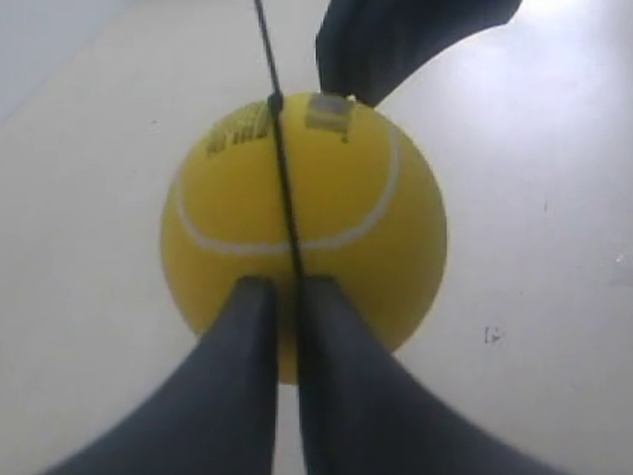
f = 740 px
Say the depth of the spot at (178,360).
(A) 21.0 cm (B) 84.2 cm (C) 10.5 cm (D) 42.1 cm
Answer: D
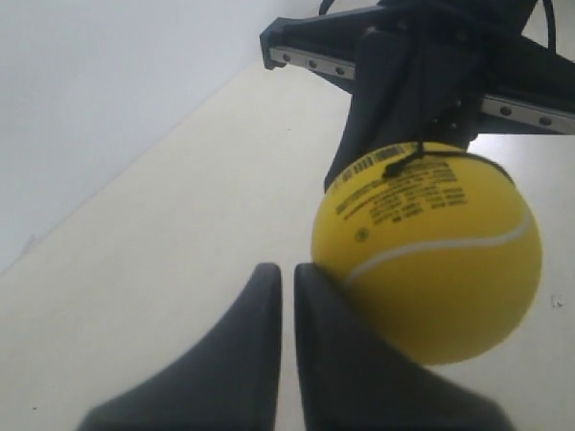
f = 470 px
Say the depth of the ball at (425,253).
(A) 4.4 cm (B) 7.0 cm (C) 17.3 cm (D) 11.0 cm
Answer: D
